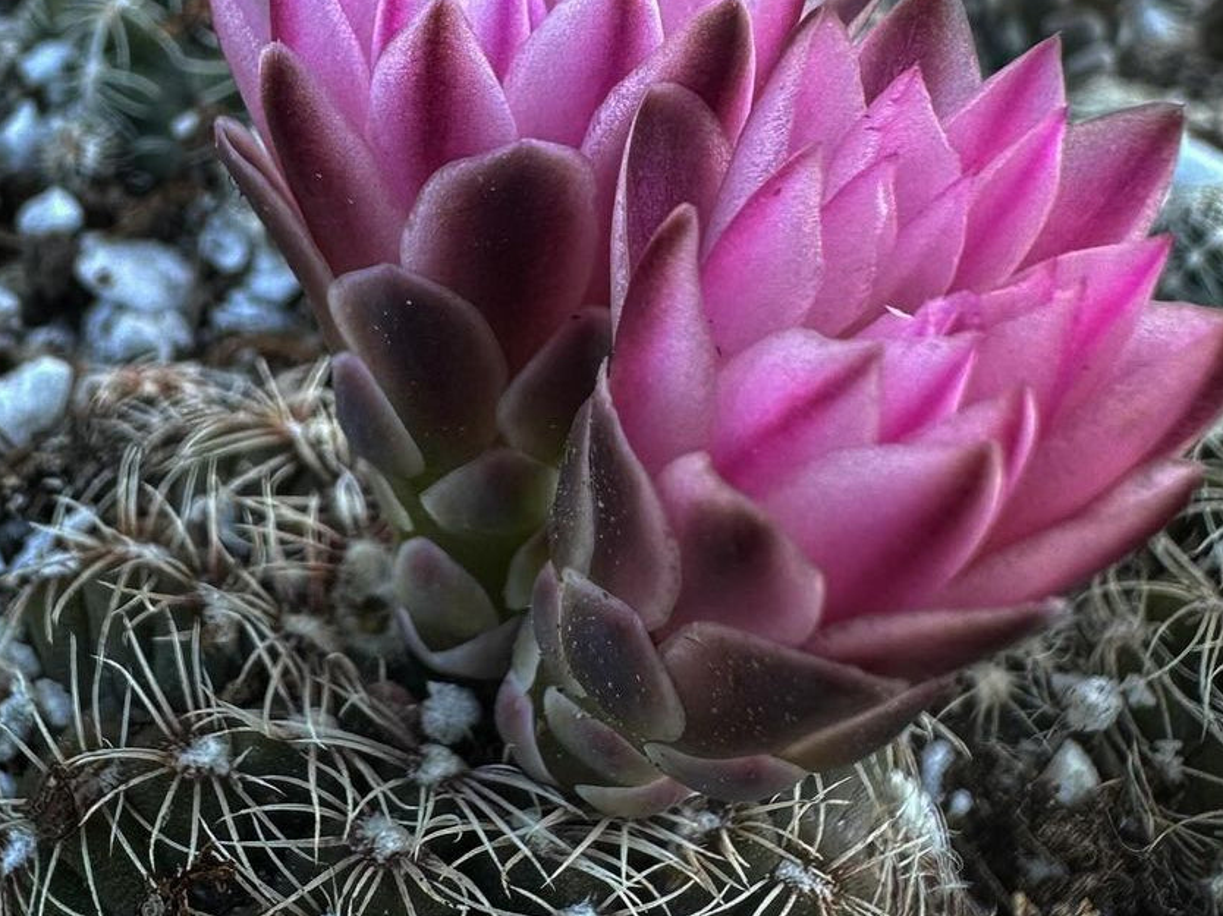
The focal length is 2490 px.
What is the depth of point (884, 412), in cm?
10.2
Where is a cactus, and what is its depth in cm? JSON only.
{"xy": [122, 52], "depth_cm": 18.8}
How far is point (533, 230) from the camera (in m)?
0.111
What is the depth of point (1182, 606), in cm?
14.7
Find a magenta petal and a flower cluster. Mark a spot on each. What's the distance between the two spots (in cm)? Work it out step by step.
Magenta petal: at (665, 348), depth ≈ 10.4 cm
Flower cluster: at (700, 299), depth ≈ 10.4 cm
Gap across the image ≈ 0.2 cm
Depth gap = 10.4 - 10.4 = 0.0 cm
Total distance = √(gap across the image² + depth gap²) = √(0.2² + 0.0²) = 0.2 cm
